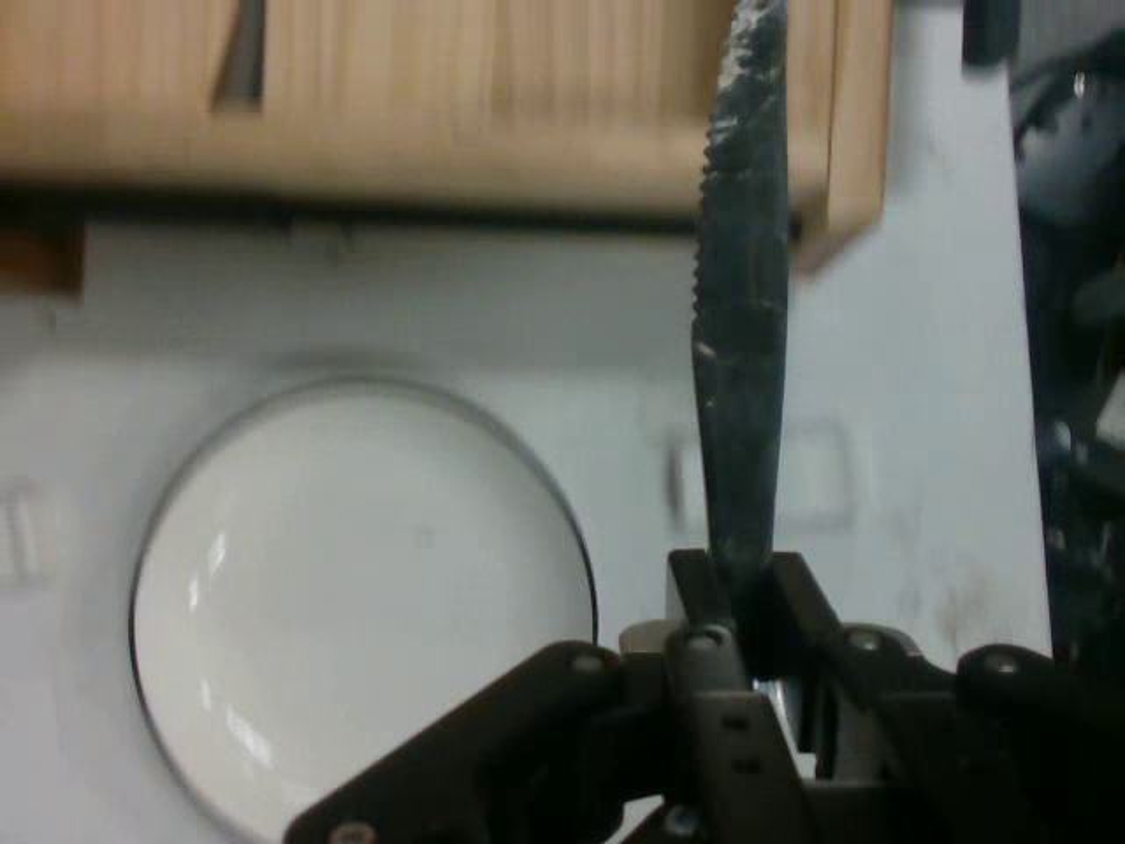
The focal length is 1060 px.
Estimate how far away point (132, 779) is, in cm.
42.8
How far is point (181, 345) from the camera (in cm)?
43.7
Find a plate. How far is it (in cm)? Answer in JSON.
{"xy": [354, 596], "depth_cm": 42.4}
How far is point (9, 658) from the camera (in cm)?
43.3
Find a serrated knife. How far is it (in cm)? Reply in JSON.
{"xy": [742, 333], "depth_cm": 16.7}
